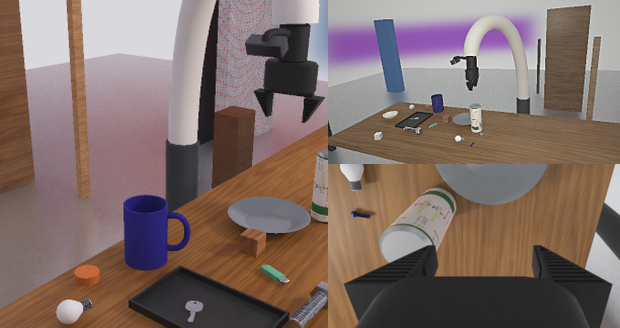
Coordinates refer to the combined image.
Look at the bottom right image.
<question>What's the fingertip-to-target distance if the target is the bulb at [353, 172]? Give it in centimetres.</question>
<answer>About 24.7 centimetres from the bulb at [353, 172].</answer>
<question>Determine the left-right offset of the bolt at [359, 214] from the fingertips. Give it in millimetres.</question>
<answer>Probably 201 millimetres left.</answer>
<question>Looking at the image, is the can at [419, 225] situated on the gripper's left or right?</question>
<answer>Left, no doubt.</answer>
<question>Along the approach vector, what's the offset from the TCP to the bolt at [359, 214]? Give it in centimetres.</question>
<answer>18.4 centimetres or so.</answer>
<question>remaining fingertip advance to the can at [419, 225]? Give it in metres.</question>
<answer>0.069 metres.</answer>
